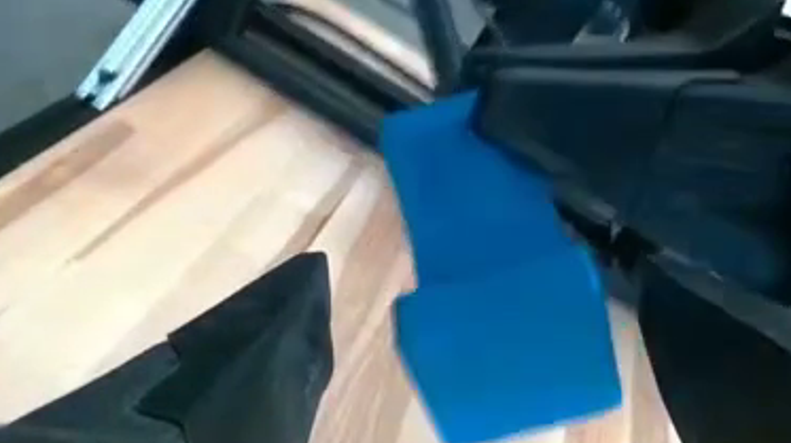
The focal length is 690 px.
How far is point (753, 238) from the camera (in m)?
0.137
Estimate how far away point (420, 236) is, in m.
0.125
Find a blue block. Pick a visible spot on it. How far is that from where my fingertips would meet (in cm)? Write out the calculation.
Where the fingertips would meet: pixel (496, 282), depth ≈ 10.9 cm
Blue block: pixel (499, 321), depth ≈ 10.9 cm
Forward = object depth - fingertip depth = 10.9 - 10.9 = 0.0 cm
Right of the fingertips ≈ 0.0 cm
Down from the fingertips ≈ 0.6 cm
Distance = sqrt(forward^2 + right^2 + down^2) = sqrt(0.0^2 + 0.0^2 + 0.6^2) = 0.6 cm
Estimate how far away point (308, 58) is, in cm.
51.8
